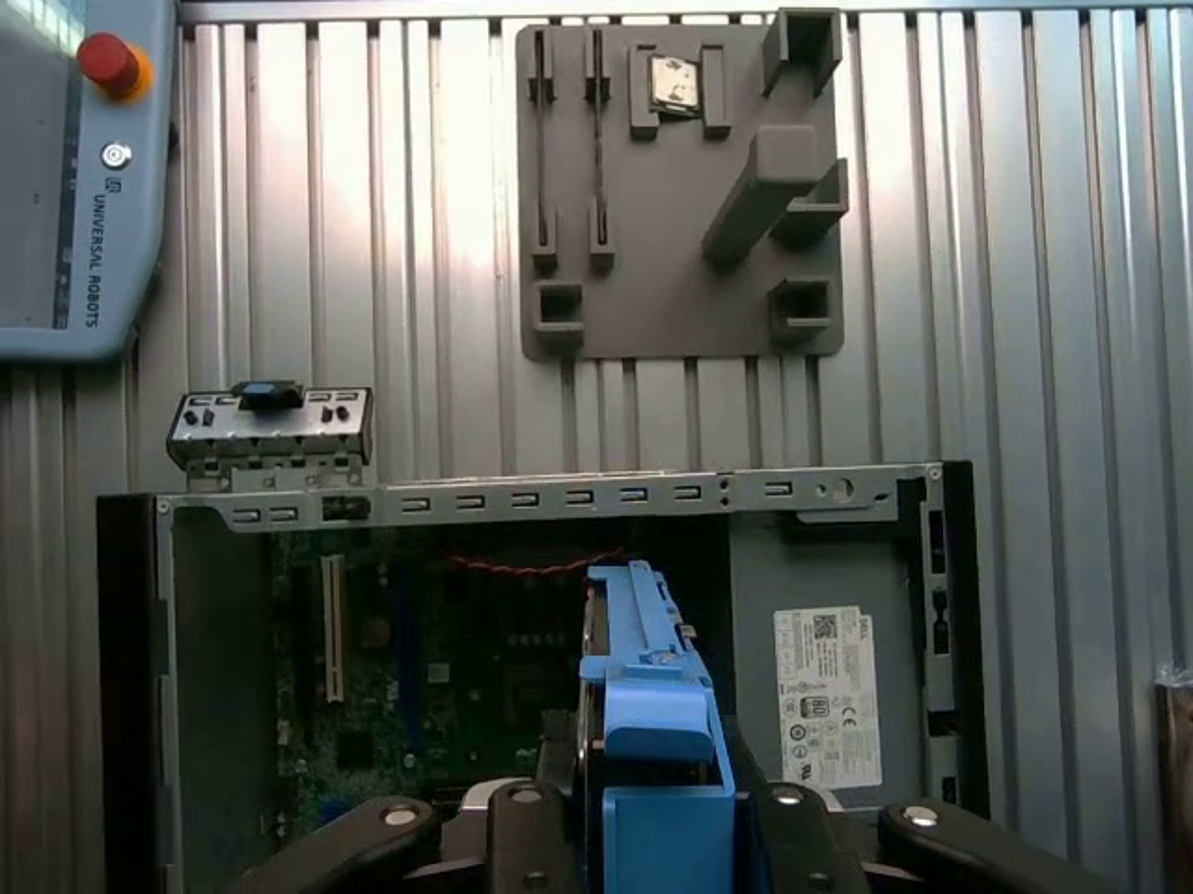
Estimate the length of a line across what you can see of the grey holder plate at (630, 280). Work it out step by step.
Physical size ≈ 20.0 cm
Edge pixels: (523, 187), (847, 182)
Size in the image = √((847 − 523)² + (187 − 182)²) = 324 px
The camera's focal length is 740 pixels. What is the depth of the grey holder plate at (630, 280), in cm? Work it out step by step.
Depth = focal length × physical size / size in the image = 740 × 20.0 / 324 = 45.7 cm
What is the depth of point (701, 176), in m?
0.474
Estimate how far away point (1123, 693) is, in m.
0.480
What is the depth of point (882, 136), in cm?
48.9
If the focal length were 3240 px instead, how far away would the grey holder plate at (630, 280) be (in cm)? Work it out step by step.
Depth = focal length × physical size / size in the image = 3240 × 20.0 / 324 = 200.0 cm
